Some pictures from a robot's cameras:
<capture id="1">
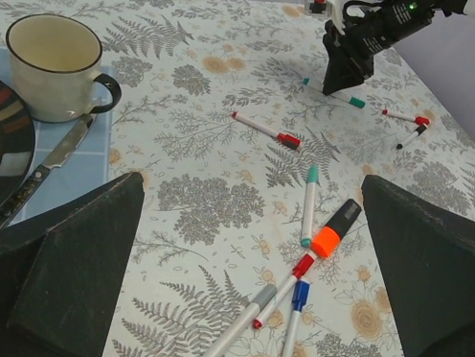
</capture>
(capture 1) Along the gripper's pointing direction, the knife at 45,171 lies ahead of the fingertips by 5.3 inches.
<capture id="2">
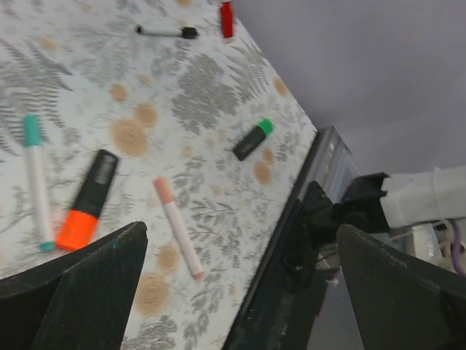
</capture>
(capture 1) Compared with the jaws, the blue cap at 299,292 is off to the right.
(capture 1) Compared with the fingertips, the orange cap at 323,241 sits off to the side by 3.3 inches to the right.
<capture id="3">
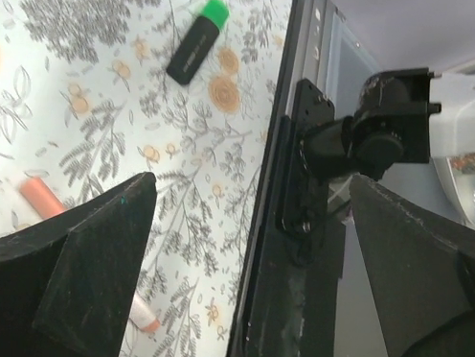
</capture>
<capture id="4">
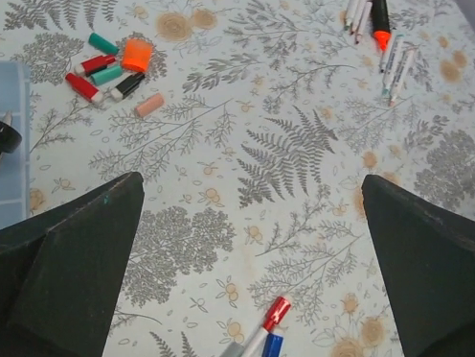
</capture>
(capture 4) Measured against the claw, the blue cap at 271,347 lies right.
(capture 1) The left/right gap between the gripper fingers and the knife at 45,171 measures 8.5 inches to the left.
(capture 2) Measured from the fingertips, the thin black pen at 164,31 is 15.8 inches away.
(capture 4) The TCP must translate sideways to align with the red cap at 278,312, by 0.9 inches to the right.
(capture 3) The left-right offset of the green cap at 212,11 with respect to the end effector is 1.7 inches to the left.
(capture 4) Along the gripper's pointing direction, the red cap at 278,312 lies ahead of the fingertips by 0.8 inches.
